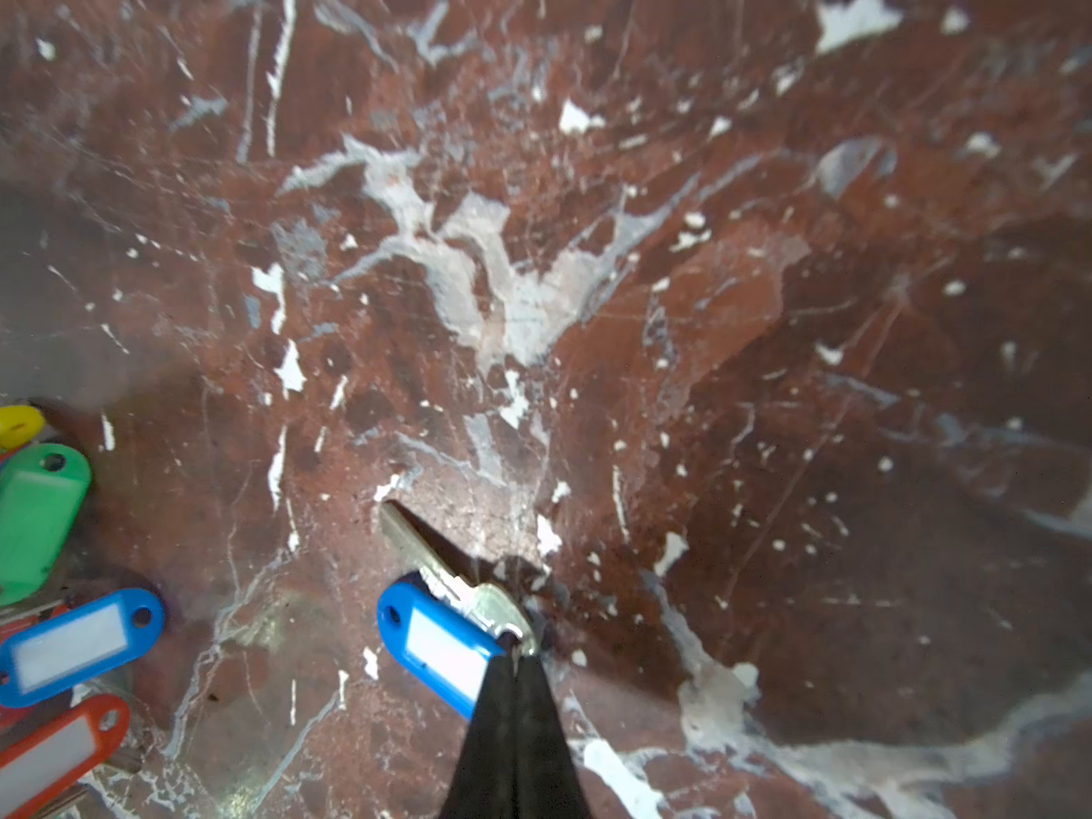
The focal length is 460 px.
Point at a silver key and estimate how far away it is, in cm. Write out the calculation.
Pixel: (482, 604)
Edge pixels: (380, 523), (538, 646)
Apparent size = sqrt((538 - 380)**2 + (646 - 523)**2) = 200 px
True size ~ 5.1 cm
Depth = focal length * true size / apparent size = 460 * 5.1 / 200 = 11.7 cm
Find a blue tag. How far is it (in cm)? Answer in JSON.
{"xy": [437, 643], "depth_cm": 11.8}
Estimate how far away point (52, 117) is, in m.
0.15
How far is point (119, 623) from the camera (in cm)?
15.2
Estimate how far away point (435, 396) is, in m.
0.12
